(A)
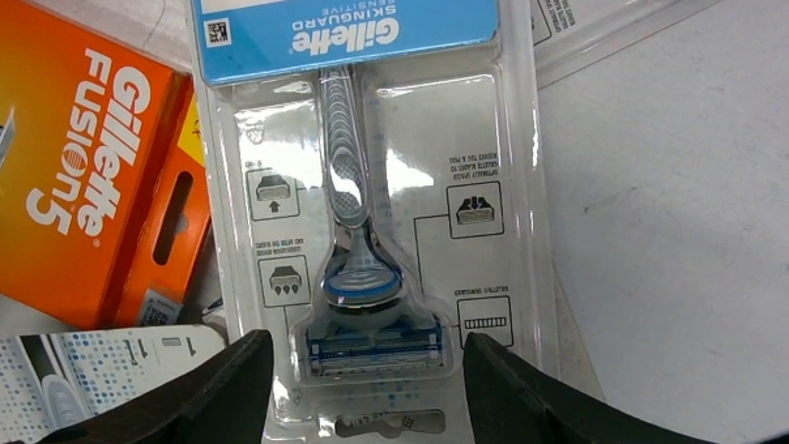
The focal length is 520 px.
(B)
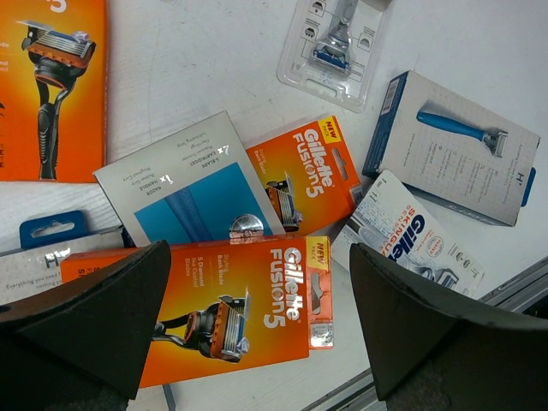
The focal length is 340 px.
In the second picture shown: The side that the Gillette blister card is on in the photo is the right.
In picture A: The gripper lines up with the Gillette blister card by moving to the left.
